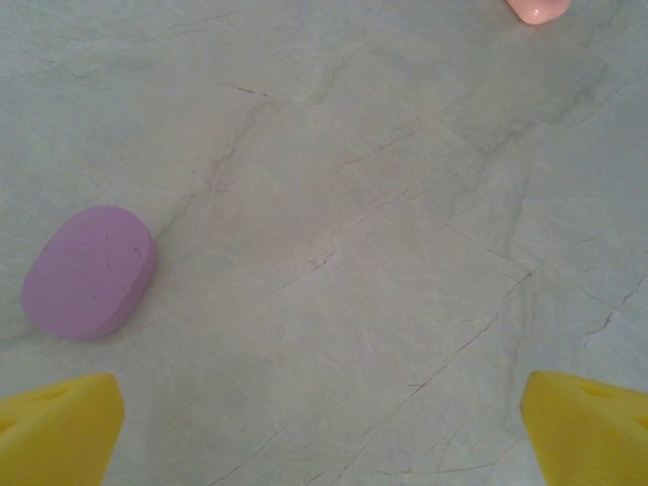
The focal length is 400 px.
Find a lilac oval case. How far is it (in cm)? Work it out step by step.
Pixel: (88, 269)
Edge pixels: (51, 332), (133, 214)
Size in the image = √((133 − 51)² + (332 − 214)²) = 144 px
Physical size ≈ 5.8 cm
Distance = focal length × physical size ÷ size in the image = 400 × 5.8 ÷ 144 = 16.1 cm
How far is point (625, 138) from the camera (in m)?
0.29
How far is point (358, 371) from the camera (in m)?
0.20
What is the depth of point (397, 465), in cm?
18.7
